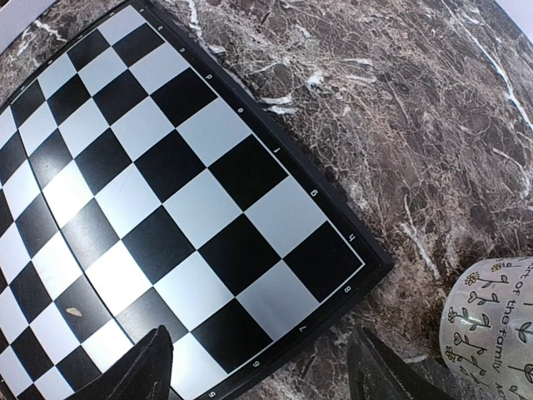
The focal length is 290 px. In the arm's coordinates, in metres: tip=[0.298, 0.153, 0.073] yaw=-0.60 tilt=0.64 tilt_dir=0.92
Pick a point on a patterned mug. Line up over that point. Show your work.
Patterned mug: pixel (485, 337)
Where the gripper would land: (256, 318)
Gap right in the image ≈ 0.118 m
Gap up in the image ≈ -0.018 m
Image right, in the arm's axes = (cos(yaw), sin(yaw)) = (cos(-0.60), sin(-0.60)) = (0.825, -0.565)
Image up, in the arm's axes = (-sin(yaw), cos(yaw)) = (0.565, 0.825)
Move = gap right · image right + gap up · image up = 0.118 · (0.825, -0.565) + (-0.018) · (0.565, 0.825) = (0.087, -0.082) m
New position = tip + move = (0.298, 0.153) + (0.087, -0.082) = (0.385, 0.071) m
Length of the move = √(0.087² + (-0.082)²) = 0.120 m
Already lined up (within 0.02 m)? 0.120 ≥ 0.02, so no
